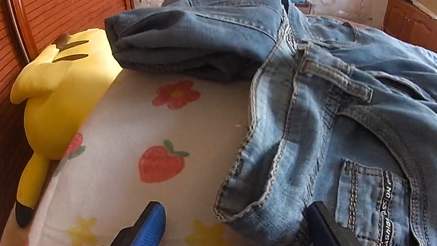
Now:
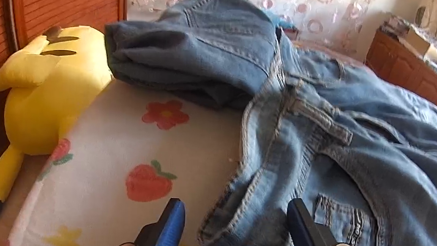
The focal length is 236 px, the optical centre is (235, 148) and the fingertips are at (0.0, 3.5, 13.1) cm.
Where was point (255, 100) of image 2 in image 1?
[264, 66]
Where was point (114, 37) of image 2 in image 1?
[114, 28]
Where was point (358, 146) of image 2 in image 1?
[381, 102]
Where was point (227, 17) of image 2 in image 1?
out of view
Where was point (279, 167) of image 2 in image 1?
[301, 137]
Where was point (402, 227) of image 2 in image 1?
out of view
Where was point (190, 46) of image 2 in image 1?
[188, 22]
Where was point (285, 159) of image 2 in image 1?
[306, 126]
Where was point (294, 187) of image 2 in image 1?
[317, 157]
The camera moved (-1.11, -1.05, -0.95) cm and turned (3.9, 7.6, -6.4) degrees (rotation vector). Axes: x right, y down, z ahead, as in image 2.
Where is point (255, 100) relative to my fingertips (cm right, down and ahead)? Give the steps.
Match in image 1: (264, 66)
Lens distortion: too large to triangulate
Depth by eye ≈ 17.8 cm
Right of the camera = (x − centre x) × depth / focal length = (255 − 235) × 17.8 / 236 = 1.5 cm
Down from the camera = (y − centre y) × depth / focal length = (100 − 148) × 17.8 / 236 = -3.6 cm
From the fingertips = (right, down, depth) − fingertips = (1.5, -3.6, 17.8) − (0.0, 3.5, 13.1) = (1.5, -7.1, 4.7) cm
If I closed now, would that point be between the fingertips? no
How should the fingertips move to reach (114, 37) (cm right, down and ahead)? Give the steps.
Match in image 1: (114, 28)
Lens distortion: large, but it mostly cancels out here
Corrected for the turn = (114, 28) rotated by (-3.9, -7.6, 6.4) degrees = (91, 25)
Shift in x = 91 − 114 = -23 px
Pixels from centre = 91 − 235 = -144 px
Depth = (focal length × move right − pixels from centre × move ahead) / shift = (236 × (-1.11) − (-144) × (-0.95)) / (-23) = (-261.96 − 136.8) / (-23) = -398.76 / (-23) = 17.3 cm
Right of the camera ≈ -10.8 cm
Down from the camera ≈ -9.9 cm
From the fingertips = (right, down, depth) − fingertips = (-10.8, -9.9, 17.3) − (0.0, 3.5, 13.1) = (-10.8, -13.4, 4.2) cm
If I closed now, would that point be between the fingertips? no
